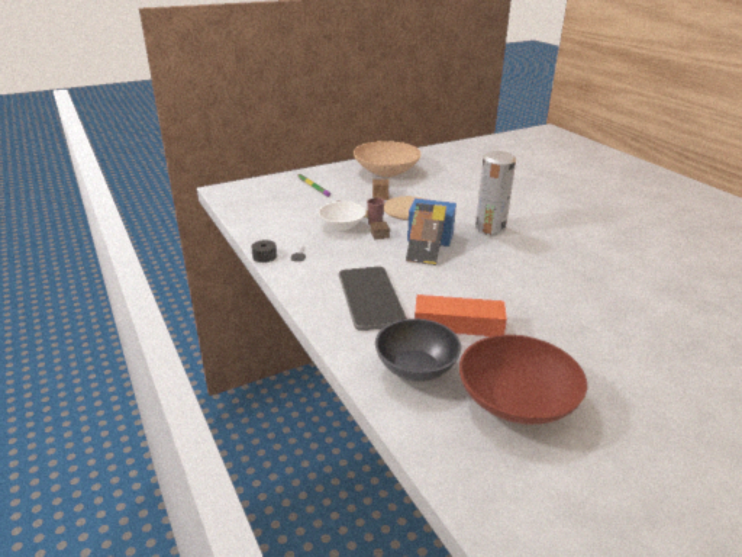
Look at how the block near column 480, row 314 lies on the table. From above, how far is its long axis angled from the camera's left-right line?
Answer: 7°
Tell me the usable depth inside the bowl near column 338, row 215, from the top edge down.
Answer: 26 mm
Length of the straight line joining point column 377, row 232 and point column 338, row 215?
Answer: 100 mm
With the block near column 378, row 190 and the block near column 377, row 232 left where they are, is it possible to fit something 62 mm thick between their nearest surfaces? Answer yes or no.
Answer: Yes
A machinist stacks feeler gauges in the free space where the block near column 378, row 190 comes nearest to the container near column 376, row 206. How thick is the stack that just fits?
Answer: 83 mm
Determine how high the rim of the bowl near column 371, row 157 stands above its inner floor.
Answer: 35 mm
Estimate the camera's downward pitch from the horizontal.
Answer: 32°
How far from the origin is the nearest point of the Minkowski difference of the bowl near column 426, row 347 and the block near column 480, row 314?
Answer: 23 mm
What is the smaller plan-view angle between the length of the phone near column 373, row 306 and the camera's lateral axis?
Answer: 78°
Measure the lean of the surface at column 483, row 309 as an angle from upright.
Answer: 89°
